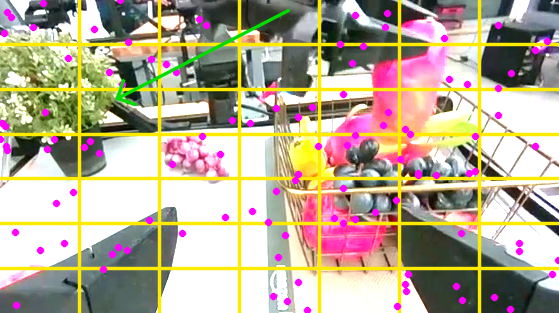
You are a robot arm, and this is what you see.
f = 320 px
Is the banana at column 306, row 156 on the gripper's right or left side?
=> Right
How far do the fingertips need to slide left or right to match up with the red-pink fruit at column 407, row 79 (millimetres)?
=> Right 112 millimetres
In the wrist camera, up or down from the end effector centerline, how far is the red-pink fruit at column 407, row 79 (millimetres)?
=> Up 32 millimetres
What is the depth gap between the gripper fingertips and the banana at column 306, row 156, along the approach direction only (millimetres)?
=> 240 millimetres
